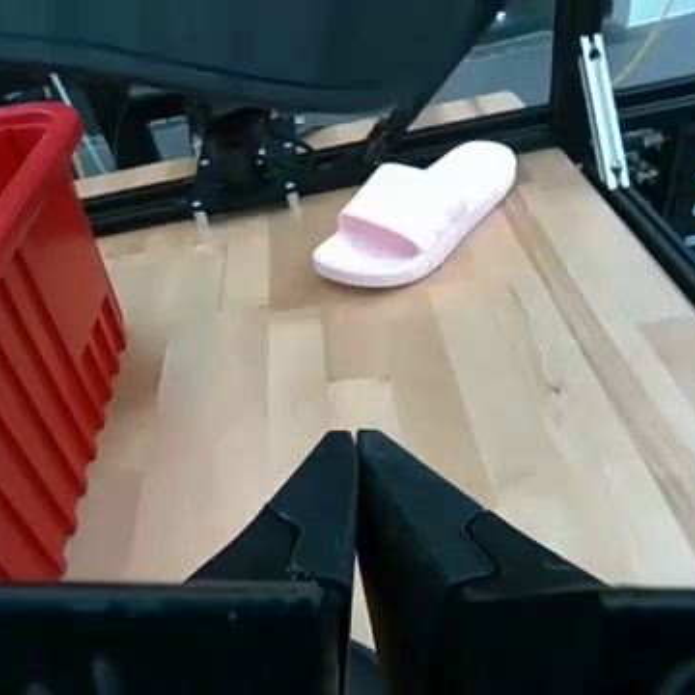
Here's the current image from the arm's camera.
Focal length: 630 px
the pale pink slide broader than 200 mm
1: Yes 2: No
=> 2
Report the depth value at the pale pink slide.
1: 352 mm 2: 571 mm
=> 2
